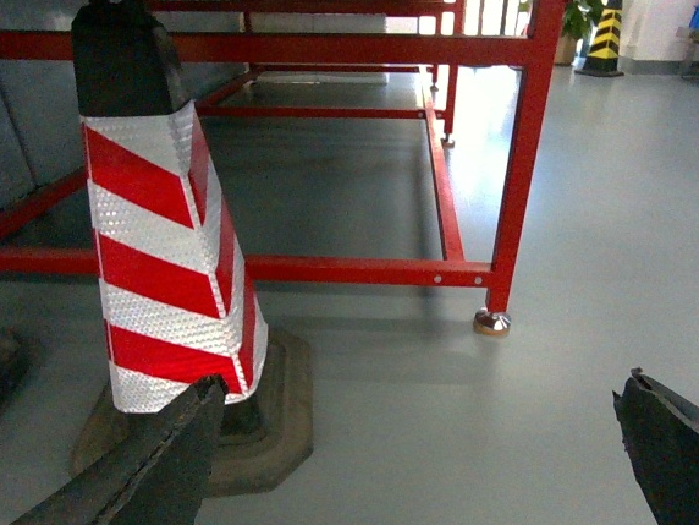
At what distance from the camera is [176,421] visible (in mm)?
85

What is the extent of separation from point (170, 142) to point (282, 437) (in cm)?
46.2

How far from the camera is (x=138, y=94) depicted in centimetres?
56.4

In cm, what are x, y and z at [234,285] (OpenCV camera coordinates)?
(-16.9, 3.5, 72.7)

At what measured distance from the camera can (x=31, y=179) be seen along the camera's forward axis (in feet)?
5.03

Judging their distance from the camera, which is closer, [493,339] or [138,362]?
[138,362]

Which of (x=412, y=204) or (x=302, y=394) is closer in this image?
(x=302, y=394)

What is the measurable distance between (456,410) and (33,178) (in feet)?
4.72

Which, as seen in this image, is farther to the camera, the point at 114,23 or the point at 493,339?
the point at 493,339

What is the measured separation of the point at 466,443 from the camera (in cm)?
77.6

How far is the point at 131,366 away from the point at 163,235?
0.660 feet

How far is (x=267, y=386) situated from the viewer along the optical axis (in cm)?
78.1

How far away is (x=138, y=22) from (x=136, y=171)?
0.16 m

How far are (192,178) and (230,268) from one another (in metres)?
0.16

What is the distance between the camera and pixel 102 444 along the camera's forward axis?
0.75m

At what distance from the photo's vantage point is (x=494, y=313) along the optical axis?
3.347 ft

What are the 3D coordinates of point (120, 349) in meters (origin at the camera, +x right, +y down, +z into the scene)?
(-0.313, 0.119, 0.680)

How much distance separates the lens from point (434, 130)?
1.90 meters

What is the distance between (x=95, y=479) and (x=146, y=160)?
0.58m

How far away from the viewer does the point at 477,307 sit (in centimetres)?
110.6

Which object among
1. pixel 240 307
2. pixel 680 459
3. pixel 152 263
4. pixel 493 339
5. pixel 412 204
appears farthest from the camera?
pixel 412 204

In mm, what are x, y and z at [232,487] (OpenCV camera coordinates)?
(-169, 326, 703)

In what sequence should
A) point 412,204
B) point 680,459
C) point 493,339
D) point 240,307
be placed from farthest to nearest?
point 412,204
point 493,339
point 240,307
point 680,459
